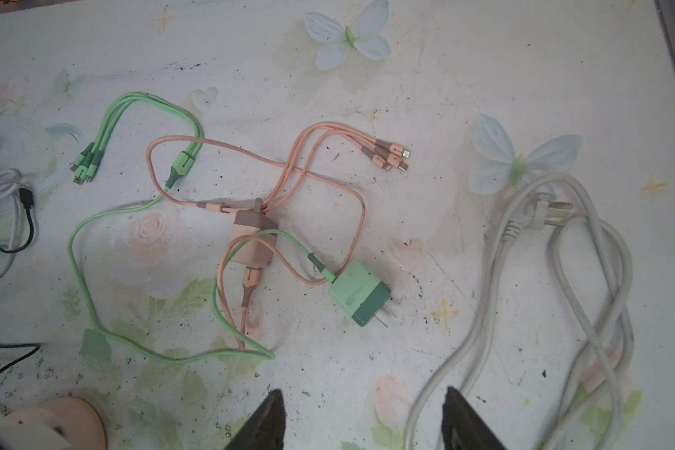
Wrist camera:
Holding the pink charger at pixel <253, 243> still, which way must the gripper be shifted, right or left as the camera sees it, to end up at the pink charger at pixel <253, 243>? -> left
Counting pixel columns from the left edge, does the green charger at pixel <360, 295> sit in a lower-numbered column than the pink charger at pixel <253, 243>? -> no
